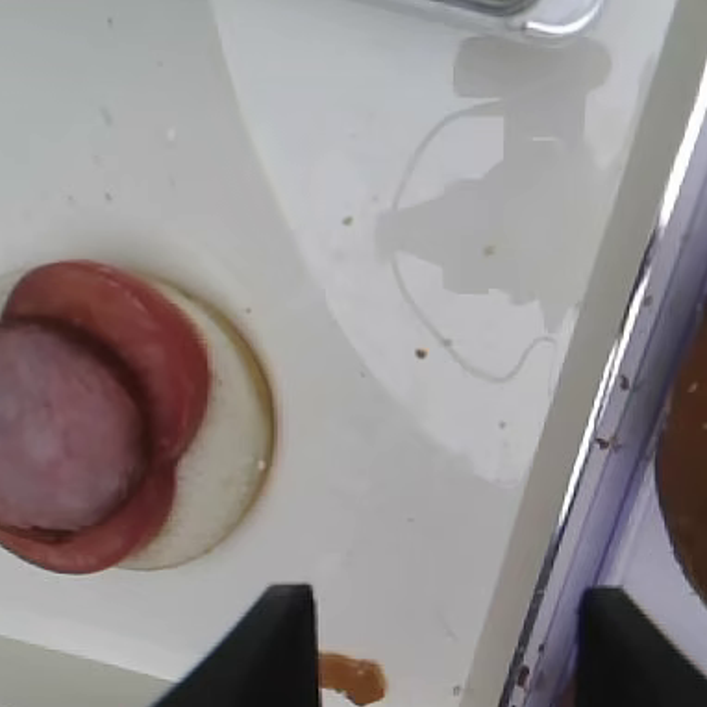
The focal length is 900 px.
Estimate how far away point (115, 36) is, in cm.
23.0
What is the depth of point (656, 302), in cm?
24.0
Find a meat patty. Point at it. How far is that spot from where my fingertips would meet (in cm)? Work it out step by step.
Where the fingertips would meet: pixel (448, 658), depth ≈ 11.9 cm
Meat patty: pixel (43, 413), depth ≈ 22.7 cm
Forward = object depth − fingertip depth = 22.7 − 11.9 = 10.8 cm
Right of the fingertips ≈ -10.1 cm
Down from the fingertips ≈ -3.2 cm
Distance = √(forward² + right² + down²) = √(10.8² + (-10.1)² + (-3.2)²) = 15.1 cm
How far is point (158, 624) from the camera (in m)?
0.291
